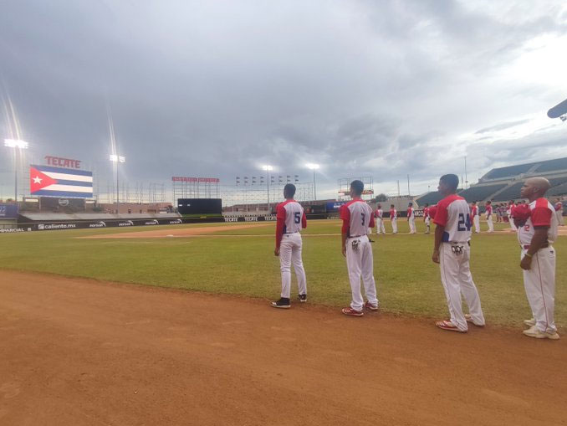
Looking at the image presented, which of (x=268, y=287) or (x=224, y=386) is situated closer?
(x=224, y=386)

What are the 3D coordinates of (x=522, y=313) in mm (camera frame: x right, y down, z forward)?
(3466, 1461, 4342)

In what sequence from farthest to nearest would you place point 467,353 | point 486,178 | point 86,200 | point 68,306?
point 486,178 > point 86,200 > point 68,306 > point 467,353

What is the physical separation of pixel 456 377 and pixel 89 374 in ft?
11.2

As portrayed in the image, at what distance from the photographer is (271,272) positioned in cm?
792

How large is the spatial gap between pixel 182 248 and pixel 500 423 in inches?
552

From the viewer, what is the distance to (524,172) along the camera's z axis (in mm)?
68004

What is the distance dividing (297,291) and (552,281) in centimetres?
388

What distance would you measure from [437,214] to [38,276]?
967 centimetres

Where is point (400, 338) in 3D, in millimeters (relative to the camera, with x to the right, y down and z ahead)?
(1401, 1509, 3590)

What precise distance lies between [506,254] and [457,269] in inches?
305

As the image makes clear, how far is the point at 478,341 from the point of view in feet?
11.4

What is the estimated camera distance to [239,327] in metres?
4.06

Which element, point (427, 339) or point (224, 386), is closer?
point (224, 386)

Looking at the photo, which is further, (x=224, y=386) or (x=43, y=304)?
(x=43, y=304)

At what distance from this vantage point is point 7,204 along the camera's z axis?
4141 centimetres

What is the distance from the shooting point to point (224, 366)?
9.67ft

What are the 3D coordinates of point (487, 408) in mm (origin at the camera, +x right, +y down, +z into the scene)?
(1552, 1481, 2270)

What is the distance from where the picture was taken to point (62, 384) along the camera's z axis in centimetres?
269

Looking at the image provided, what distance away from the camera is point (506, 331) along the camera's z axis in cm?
372

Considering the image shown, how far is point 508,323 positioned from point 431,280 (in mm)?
2438

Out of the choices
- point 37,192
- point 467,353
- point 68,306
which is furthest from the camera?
point 37,192

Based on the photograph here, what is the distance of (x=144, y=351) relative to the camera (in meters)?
3.33
